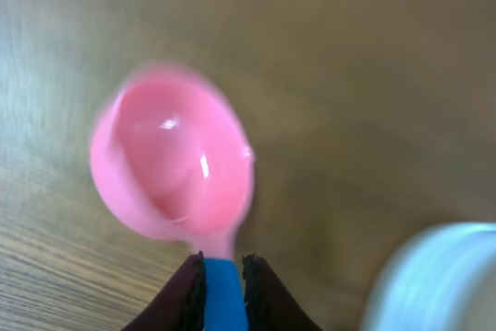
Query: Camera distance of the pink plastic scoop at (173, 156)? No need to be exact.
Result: 6 in
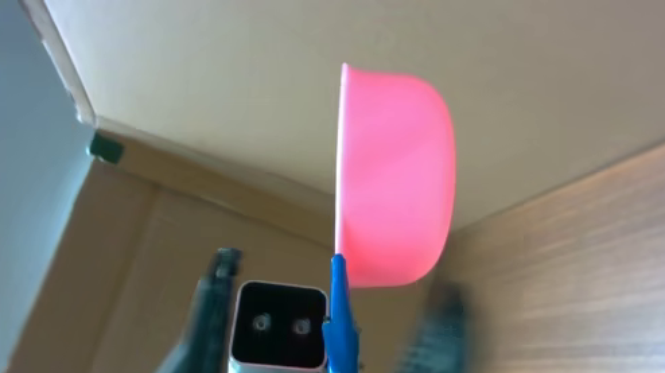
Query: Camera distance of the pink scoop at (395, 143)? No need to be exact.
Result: 5 in
